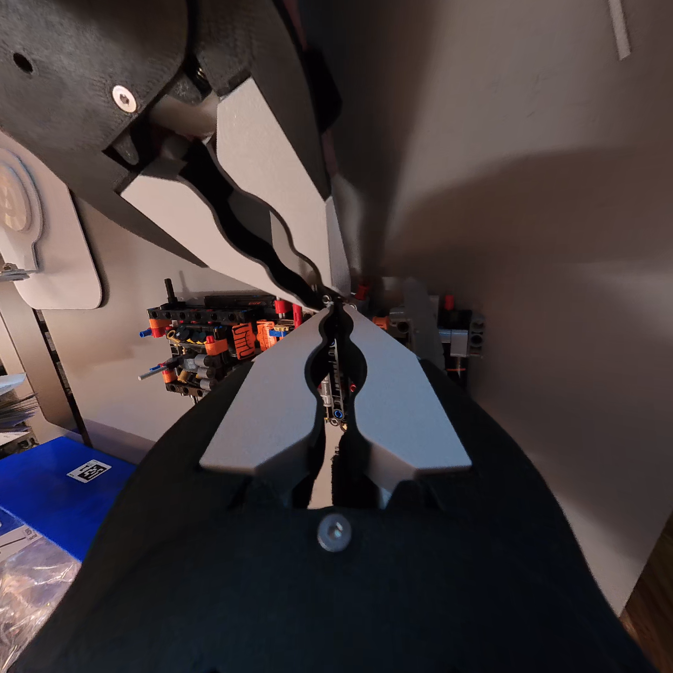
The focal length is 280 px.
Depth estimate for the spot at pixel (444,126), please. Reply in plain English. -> The spot at pixel (444,126) is at a depth of 137 mm.
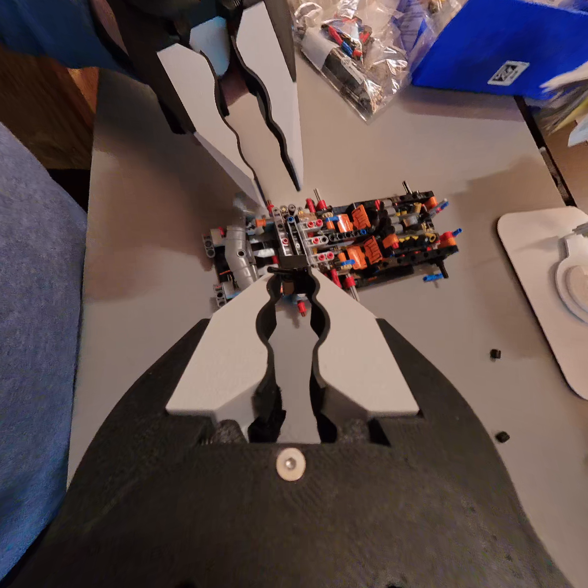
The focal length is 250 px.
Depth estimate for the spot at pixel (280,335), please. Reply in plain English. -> The spot at pixel (280,335) is at a depth of 221 mm.
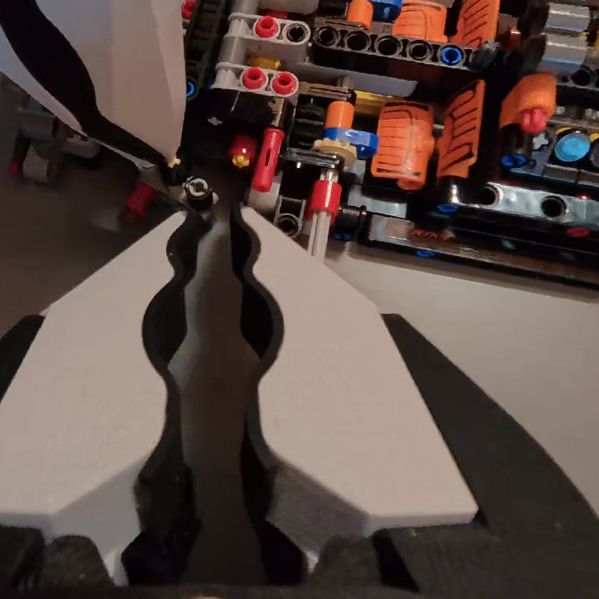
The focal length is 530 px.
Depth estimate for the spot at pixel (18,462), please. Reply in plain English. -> The spot at pixel (18,462) is at a depth of 65 mm.
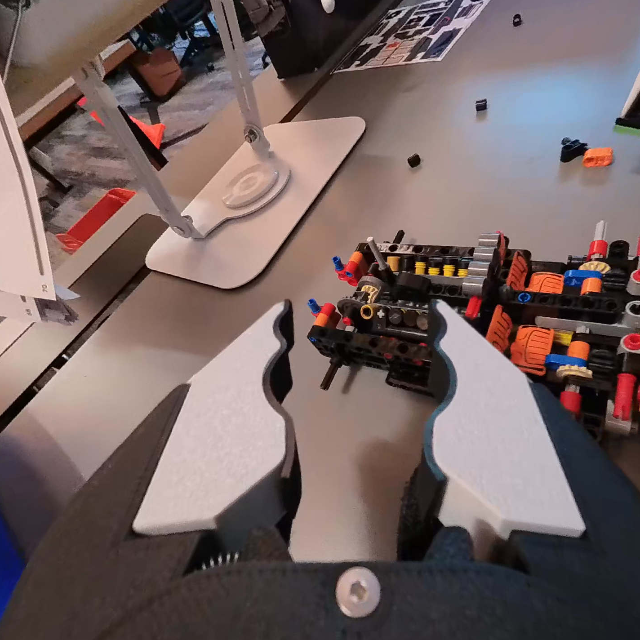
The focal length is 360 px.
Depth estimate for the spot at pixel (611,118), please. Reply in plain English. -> The spot at pixel (611,118) is at a depth of 231 mm.
